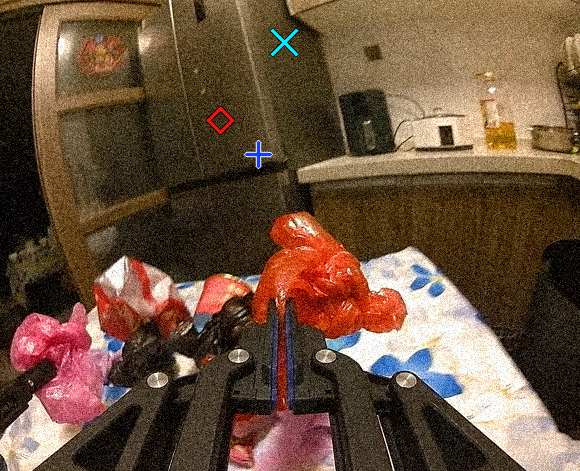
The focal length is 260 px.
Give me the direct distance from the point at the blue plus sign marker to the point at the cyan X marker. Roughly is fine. 21 inches
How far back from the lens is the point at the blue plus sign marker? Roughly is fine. 33 inches
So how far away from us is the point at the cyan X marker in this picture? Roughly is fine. 33 inches
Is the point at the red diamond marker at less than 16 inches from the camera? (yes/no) no
